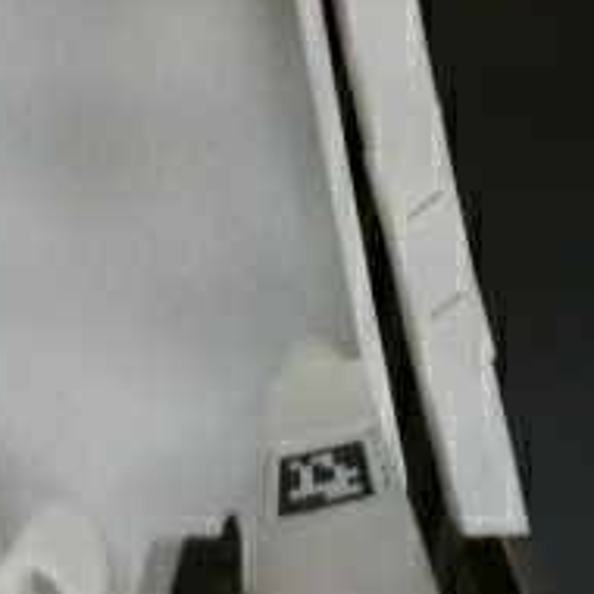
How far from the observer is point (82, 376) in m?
0.183

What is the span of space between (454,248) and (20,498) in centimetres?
16.5

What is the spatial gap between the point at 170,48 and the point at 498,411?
132 millimetres

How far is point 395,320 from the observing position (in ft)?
0.580

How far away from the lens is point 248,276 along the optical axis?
7.13 inches

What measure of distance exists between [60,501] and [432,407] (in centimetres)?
13.6

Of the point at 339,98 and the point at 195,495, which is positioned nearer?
the point at 339,98

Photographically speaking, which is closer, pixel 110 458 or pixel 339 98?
pixel 339 98

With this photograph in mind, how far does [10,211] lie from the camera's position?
0.580 ft

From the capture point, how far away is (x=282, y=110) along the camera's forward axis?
176 mm

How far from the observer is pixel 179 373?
184 mm

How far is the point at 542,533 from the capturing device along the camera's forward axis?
0.193 metres

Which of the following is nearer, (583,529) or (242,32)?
(242,32)

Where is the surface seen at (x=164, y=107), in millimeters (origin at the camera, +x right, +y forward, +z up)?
(-46, 175, 37)

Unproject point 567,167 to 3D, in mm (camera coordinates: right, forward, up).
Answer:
(99, 180, 27)

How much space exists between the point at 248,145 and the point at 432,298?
71 mm

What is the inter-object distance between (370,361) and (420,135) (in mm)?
43

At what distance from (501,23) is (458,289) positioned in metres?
0.059

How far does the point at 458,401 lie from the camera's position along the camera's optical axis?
16.2 cm

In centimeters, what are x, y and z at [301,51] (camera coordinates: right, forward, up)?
(0.2, 17.4, 4.8)

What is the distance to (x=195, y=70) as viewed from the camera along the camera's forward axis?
17.4 cm
